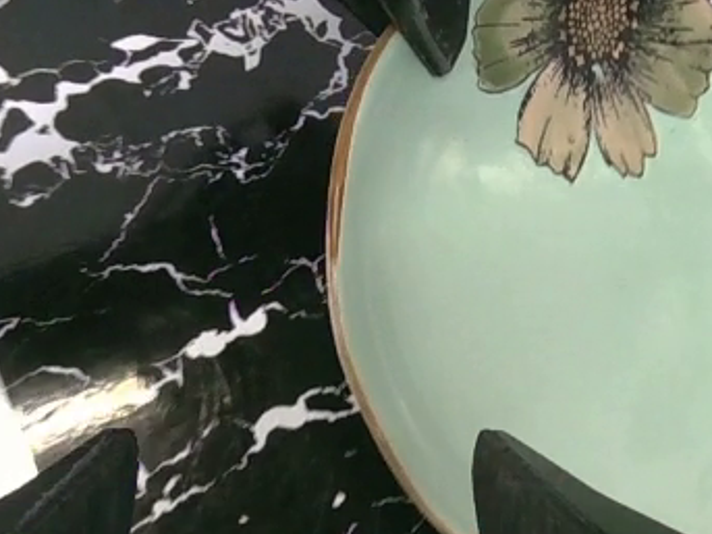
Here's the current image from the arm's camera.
end effector to the pale green plate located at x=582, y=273 axial = 9.8 cm
the pale green plate lateral offset from jaws = Right: 8.6 cm
